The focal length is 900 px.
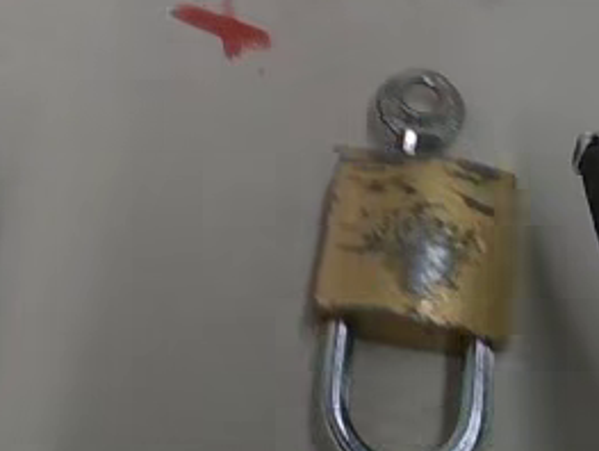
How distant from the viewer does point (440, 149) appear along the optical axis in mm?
119

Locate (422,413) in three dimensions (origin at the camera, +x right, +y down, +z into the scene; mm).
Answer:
(13, 21, 105)

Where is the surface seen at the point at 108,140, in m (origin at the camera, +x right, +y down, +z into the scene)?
(-0.026, -0.012, 0.121)

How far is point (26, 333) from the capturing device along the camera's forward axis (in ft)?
0.357

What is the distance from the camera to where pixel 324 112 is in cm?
12.3

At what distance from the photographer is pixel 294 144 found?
0.396ft

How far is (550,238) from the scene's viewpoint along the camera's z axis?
114mm

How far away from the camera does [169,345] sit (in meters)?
0.109

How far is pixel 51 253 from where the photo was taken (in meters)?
0.114

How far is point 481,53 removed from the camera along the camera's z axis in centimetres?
12.7

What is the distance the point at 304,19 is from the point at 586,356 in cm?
5.9

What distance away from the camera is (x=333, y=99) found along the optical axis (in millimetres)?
124

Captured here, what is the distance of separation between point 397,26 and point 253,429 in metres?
0.060

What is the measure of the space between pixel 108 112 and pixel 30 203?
0.017m

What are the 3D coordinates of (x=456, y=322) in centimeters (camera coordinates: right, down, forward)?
(1.7, 1.0, 10.4)

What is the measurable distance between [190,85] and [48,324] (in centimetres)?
3.9

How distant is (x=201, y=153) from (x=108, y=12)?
0.029 m

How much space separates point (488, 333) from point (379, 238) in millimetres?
16
